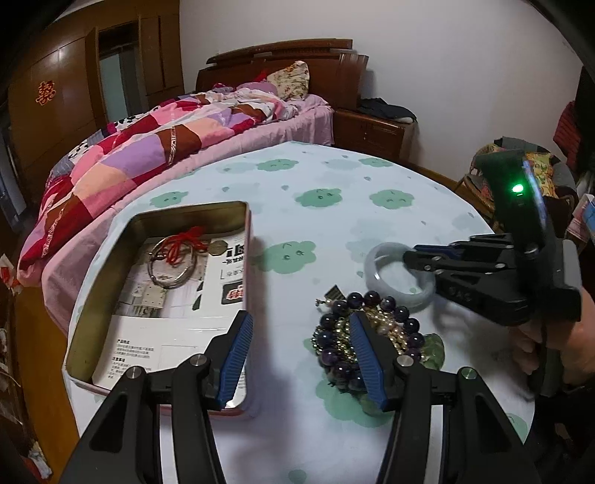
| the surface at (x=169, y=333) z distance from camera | 16.7 cm |
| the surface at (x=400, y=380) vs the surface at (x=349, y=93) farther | the surface at (x=349, y=93) |
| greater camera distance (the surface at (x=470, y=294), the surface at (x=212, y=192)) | the surface at (x=212, y=192) |
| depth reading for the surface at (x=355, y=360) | 14.4 cm |
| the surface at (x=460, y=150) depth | 131.1 cm |
